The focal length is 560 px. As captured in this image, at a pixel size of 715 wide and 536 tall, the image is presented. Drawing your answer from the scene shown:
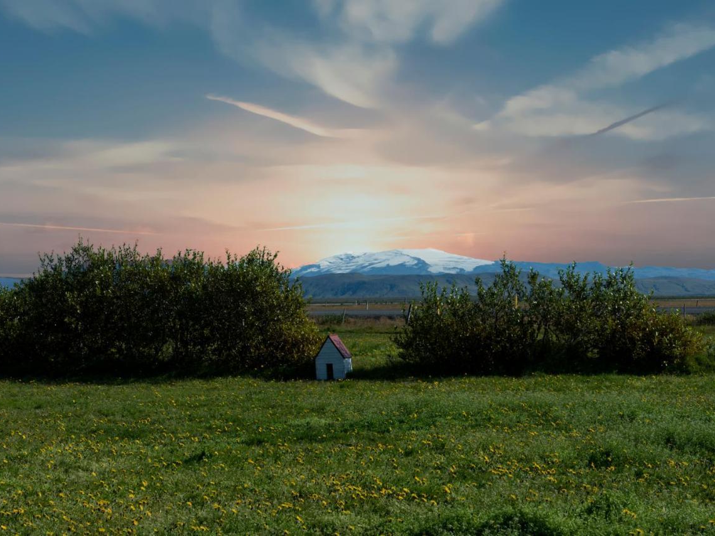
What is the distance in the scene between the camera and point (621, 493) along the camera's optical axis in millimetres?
12059

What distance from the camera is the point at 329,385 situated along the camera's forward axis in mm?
31287

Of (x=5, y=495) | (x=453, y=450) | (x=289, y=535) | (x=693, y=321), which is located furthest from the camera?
(x=693, y=321)

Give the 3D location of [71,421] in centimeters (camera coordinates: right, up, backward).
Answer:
(-1102, -593, -2164)

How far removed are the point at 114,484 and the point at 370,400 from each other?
12.9 m

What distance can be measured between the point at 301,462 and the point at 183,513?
4137 millimetres

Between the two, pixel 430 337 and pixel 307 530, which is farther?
pixel 430 337

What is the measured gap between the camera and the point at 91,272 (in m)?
41.0

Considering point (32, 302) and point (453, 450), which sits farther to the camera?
point (32, 302)

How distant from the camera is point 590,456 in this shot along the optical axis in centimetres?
1501

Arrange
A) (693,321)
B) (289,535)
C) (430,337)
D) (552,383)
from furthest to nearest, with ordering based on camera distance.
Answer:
(693,321)
(430,337)
(552,383)
(289,535)

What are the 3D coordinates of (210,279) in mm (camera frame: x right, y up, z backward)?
(-10640, -857, -40664)

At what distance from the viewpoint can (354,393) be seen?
27.6 m

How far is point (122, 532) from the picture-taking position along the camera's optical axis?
1057 centimetres

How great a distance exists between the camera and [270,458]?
51.6ft

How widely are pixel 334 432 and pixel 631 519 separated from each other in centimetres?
1016

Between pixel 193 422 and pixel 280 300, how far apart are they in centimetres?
1916

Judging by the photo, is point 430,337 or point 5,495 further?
point 430,337

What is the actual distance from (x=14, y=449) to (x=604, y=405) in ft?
66.9

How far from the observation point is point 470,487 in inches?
507

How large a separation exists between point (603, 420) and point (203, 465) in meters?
13.2

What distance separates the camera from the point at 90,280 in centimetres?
4084

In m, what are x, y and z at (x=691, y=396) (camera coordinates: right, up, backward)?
(14.60, -5.62, -24.67)
